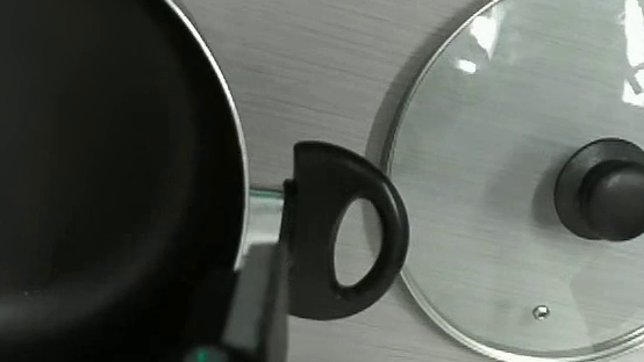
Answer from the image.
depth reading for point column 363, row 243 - 49.9 cm
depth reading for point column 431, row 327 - 53.2 cm
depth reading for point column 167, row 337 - 47.2 cm
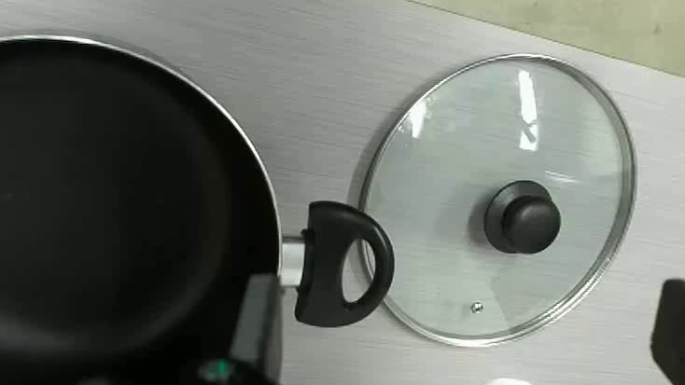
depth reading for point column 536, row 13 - 164.0 cm
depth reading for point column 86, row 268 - 49.7 cm
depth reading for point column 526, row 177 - 56.8 cm
